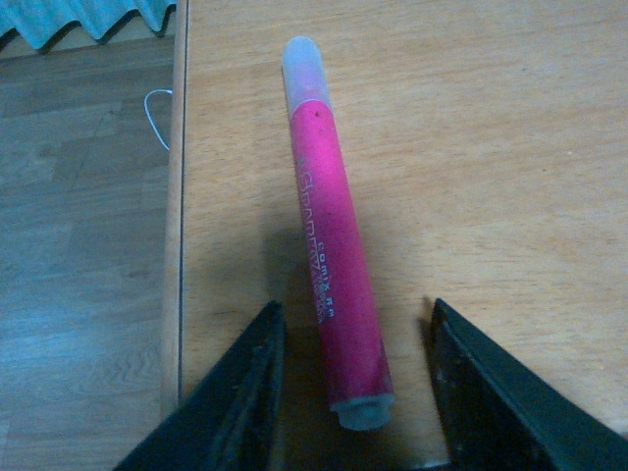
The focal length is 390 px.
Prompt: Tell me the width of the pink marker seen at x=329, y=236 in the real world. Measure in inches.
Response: 0.6

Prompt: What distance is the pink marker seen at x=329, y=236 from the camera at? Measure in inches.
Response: 4.2

